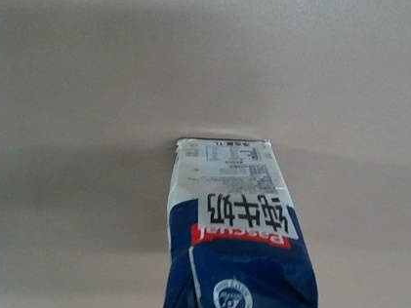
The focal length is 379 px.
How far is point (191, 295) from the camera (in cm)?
14.8
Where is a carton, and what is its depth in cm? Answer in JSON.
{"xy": [237, 259], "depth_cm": 16.3}
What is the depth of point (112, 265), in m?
0.352
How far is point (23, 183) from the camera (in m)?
0.304
